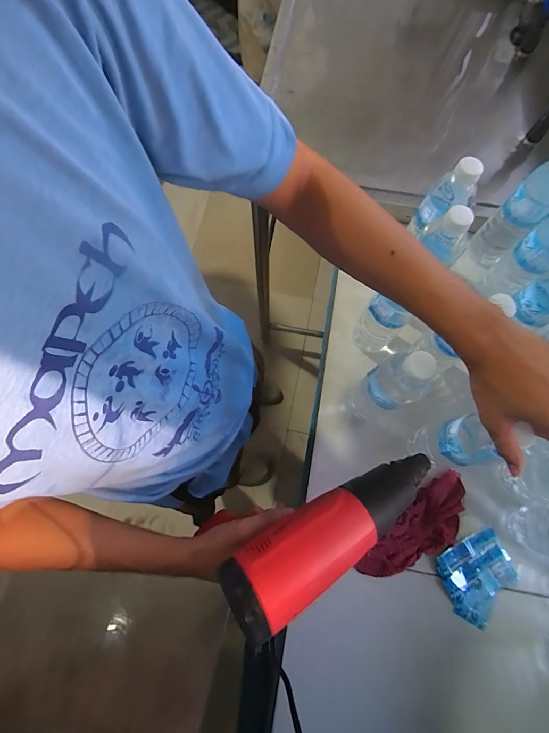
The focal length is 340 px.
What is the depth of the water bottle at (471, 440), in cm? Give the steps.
Opposite edges: (410, 448), (533, 434)
Real span ≈ 16.1 cm
Apparent span = √((533 − 410)² + (448 − 434)²) = 124 px
Depth = focal length × real span / apparent span = 340 × 16.1 / 124 = 44.1 cm
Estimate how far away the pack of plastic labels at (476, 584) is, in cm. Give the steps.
Opposite edges: (441, 553), (486, 626)
Real span ≈ 12.1 cm
Apparent span = √((486 − 441)² + (626 − 553)²) = 86 px
Depth = focal length × real span / apparent span = 340 × 12.1 / 86 = 47.8 cm
